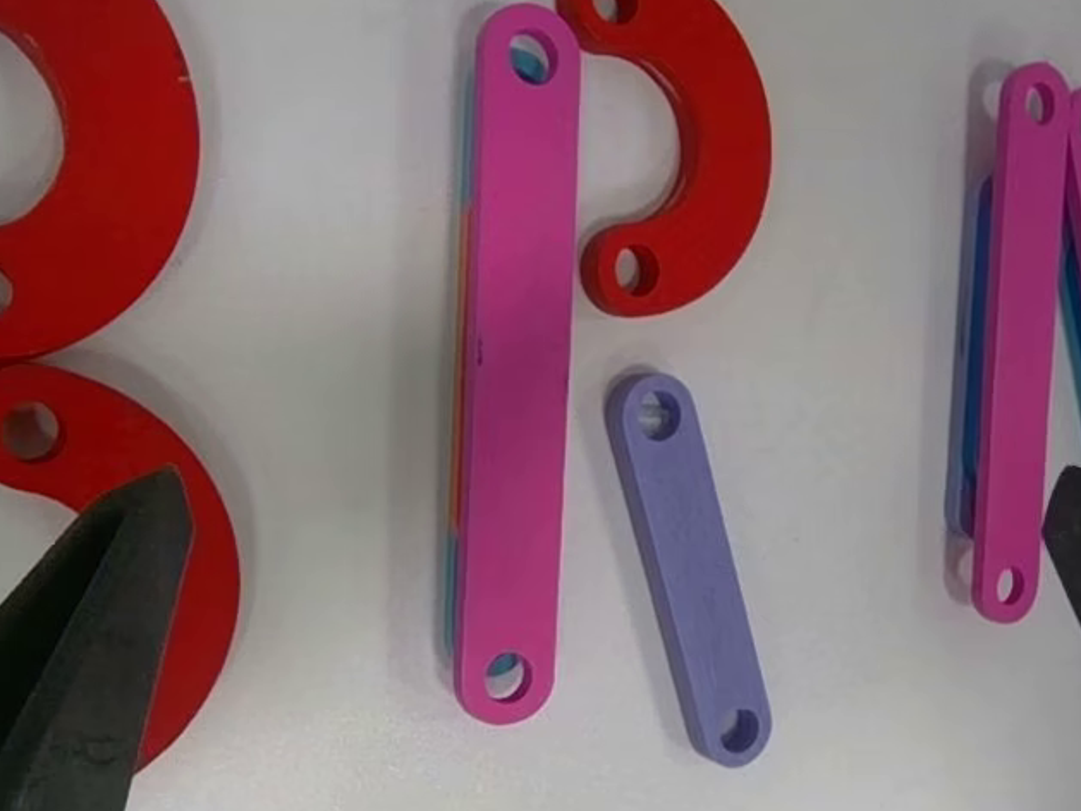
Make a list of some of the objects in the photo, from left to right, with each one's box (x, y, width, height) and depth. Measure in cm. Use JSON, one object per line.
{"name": "pink plastic strip", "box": [454, 5, 127, 718], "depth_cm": 20.3}
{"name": "purple plastic strip", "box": [607, 373, 165, 393], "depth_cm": 22.9}
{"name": "pink plastic strip", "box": [971, 64, 100, 558], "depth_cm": 25.9}

